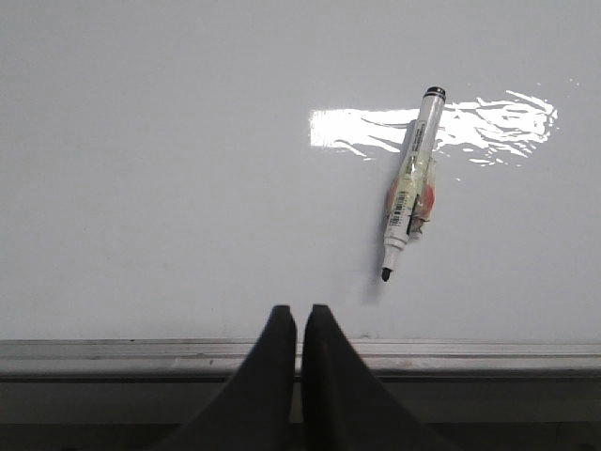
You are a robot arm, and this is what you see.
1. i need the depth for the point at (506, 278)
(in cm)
30.3 cm.
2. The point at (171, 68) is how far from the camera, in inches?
13.5 in.
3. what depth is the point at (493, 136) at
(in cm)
33.5 cm.
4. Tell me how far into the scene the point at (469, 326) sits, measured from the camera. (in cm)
29.1 cm.
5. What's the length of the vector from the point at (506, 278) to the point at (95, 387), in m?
0.262 m.
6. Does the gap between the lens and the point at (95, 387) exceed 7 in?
Yes.
